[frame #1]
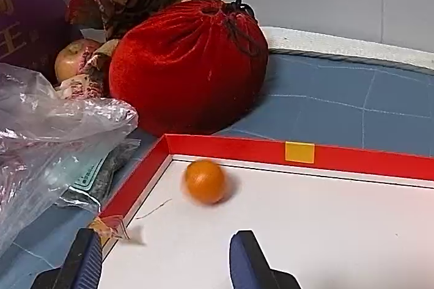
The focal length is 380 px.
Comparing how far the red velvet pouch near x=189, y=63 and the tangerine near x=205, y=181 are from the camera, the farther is the red velvet pouch.
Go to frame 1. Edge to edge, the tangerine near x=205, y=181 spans 1.5 in.
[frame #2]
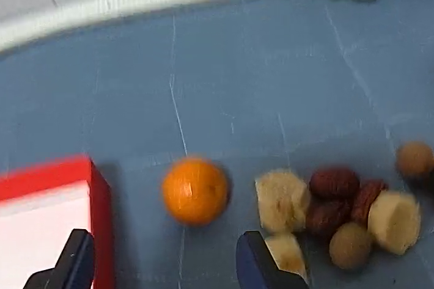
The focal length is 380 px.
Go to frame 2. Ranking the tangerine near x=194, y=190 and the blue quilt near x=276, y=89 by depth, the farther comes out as the blue quilt.
